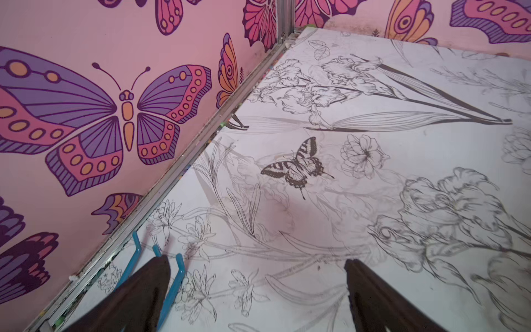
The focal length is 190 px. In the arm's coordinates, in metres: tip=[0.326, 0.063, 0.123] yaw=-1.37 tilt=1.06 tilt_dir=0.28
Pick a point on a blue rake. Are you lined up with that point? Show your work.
Blue rake: pixel (135, 256)
Where the gripper would land, going straight down: (273, 280)
Gap right in the picture ≈ -0.161 m
Gap up in the picture ≈ 0.026 m
Picture right, in the arm's axes = (cos(yaw), sin(yaw)) = (cos(-1.37), sin(-1.37)) = (0.199, -0.980)
Picture up, in the arm's axes = (-sin(yaw), cos(yaw)) = (0.980, 0.199)
Move = gap right · picture right + gap up · picture up = -0.161 · (0.199, -0.980) + 0.026 · (0.980, 0.199) = (-0.007, 0.163) m
Goal = tip + move = (0.326, 0.063) + (-0.007, 0.163) = (0.319, 0.226) m
Length of the move = √((-0.007)² + 0.163²) = 0.163 m
Lined up (within 0.02 m)? 0.163 ≥ 0.02, so no
